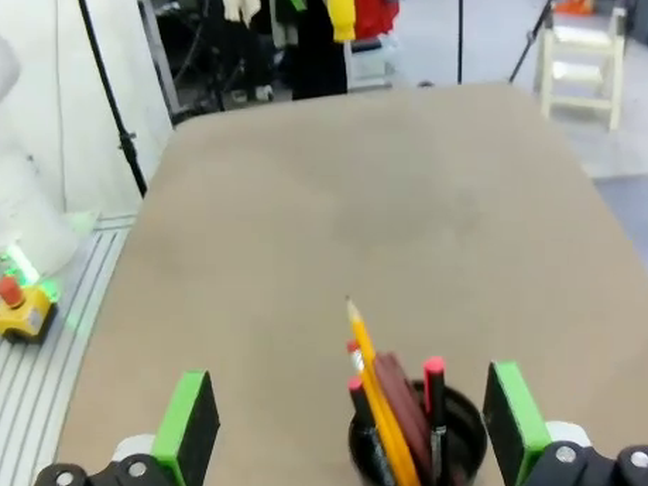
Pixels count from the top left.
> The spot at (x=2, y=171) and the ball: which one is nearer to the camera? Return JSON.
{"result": null}
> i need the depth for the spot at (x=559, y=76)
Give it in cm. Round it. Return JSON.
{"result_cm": 246}
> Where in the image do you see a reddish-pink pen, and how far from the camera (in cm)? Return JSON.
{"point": [403, 403], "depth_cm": 30}
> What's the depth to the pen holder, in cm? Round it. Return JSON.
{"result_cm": 30}
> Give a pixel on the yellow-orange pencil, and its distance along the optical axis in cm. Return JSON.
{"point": [376, 397], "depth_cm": 30}
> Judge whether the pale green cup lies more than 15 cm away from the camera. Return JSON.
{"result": null}
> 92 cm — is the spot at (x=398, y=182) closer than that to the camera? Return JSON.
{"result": true}
